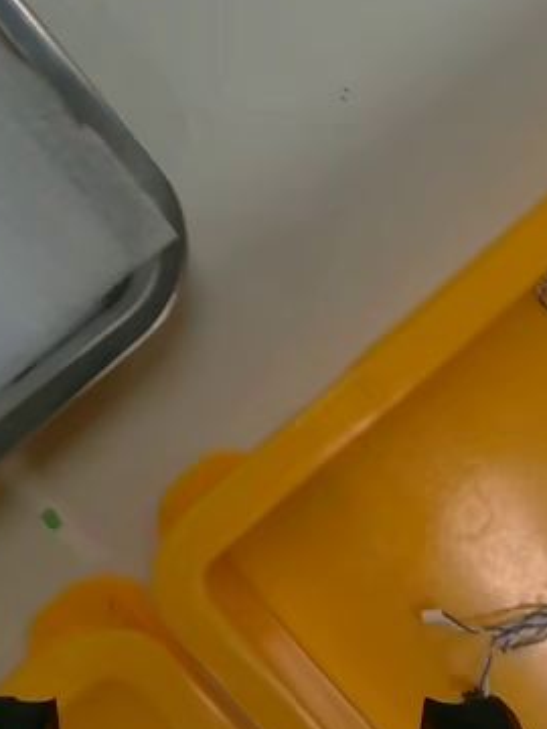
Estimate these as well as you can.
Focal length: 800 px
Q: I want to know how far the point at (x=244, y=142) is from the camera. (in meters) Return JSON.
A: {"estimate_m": 0.292}
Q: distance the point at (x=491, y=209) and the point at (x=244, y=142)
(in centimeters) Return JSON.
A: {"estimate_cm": 10.1}
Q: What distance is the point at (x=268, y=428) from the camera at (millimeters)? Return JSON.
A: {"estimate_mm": 305}
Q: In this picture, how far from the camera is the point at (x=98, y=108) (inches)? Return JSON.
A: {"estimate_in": 9.8}
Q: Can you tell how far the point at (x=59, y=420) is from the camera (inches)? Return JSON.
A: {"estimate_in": 11.3}
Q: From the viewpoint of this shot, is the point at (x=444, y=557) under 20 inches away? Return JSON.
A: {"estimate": true}
